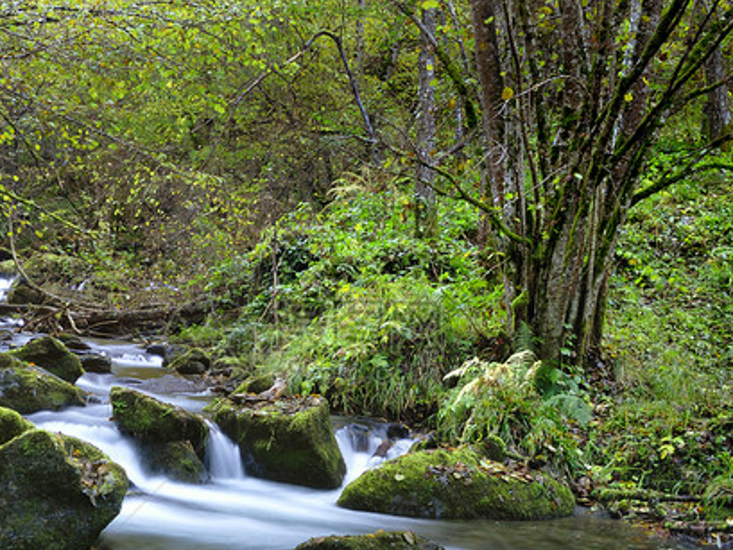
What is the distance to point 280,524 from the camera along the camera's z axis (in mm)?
6699

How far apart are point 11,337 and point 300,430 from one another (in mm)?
8032

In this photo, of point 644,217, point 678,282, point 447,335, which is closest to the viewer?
point 447,335

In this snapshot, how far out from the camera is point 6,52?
344 inches

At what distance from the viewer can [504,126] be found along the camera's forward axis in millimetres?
8514

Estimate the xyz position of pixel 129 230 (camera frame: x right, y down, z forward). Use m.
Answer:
(-5.51, -1.02, 18.69)

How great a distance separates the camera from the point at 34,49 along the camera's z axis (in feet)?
29.1

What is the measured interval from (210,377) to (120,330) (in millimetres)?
4259

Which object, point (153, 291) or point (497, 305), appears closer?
point (497, 305)

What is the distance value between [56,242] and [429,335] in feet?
44.0

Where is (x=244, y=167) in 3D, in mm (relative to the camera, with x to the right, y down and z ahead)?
(-2870, -2472, 19067)

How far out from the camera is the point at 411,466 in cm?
735

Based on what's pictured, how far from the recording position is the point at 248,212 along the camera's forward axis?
14.9m

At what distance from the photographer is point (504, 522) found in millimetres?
7010

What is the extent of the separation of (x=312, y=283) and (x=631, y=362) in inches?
179

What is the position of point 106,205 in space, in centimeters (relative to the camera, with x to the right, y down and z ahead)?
(-609, -161, 1881)

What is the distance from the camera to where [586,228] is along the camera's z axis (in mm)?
8362

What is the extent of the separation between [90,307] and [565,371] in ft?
31.7

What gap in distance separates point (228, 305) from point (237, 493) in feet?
21.3

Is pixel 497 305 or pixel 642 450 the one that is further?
pixel 497 305

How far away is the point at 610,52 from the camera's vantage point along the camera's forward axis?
7739 millimetres

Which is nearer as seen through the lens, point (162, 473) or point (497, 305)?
point (162, 473)

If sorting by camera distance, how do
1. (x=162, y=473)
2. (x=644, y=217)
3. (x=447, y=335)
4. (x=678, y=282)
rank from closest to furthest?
(x=162, y=473), (x=447, y=335), (x=678, y=282), (x=644, y=217)
